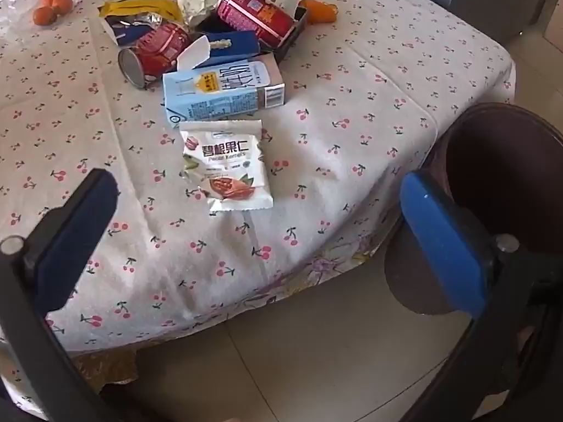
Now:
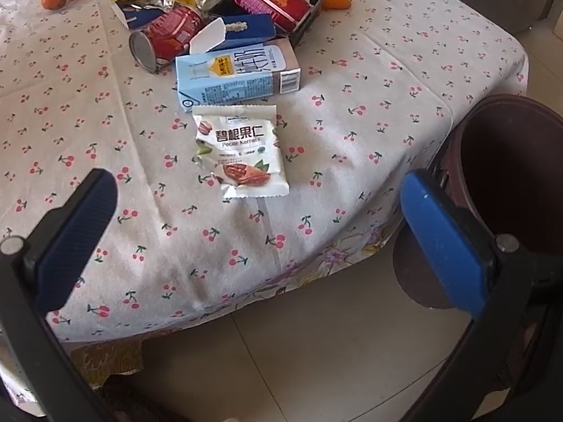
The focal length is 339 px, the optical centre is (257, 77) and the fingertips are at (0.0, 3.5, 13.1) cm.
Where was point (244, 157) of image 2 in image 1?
[230, 171]
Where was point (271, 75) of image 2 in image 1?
[255, 91]
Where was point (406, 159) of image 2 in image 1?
[390, 170]
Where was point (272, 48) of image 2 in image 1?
[257, 64]
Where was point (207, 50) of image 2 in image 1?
[193, 67]
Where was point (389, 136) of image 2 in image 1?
[372, 148]
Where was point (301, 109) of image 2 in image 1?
[286, 123]
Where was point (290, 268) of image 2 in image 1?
[278, 278]
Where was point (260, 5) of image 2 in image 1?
[244, 21]
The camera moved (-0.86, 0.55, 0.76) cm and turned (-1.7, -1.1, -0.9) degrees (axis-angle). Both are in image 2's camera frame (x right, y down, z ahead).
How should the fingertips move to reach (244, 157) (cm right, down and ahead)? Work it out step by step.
In image 1: (230, 171)
Lens distortion: small
Without the rotation = (230, 171) rotated by (1.7, 1.1, 0.9) degrees = (235, 160)
Shift in x = 235 - 244 = -9 px, too small to triangulate
Depth by eye ~ 28.5 cm
Right of the camera = (x - centre x) * depth / focal length = (244 - 257) * 28.5 / 339 = -1.1 cm
Down from the camera = (y - centre y) * depth / focal length = (157 - 77) * 28.5 / 339 = 6.7 cm
From the fingertips = (right, down, depth) - fingertips = (-1.1, 6.7, 28.5) - (0.0, 3.5, 13.1) = (-1.1, 3.2, 15.4) cm
Between the fingers? no
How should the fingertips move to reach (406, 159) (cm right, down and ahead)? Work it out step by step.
In image 1: (390, 170)
Lens distortion: too large to triangulate
Depth by eye ~ 29.2 cm
Right of the camera ~ 14.0 cm
Down from the camera ~ 7.7 cm
From the fingertips = (right, down, depth) - fingertips = (14.0, 7.7, 29.2) - (0.0, 3.5, 13.1) = (14.0, 4.2, 16.1) cm
Between the fingers? no
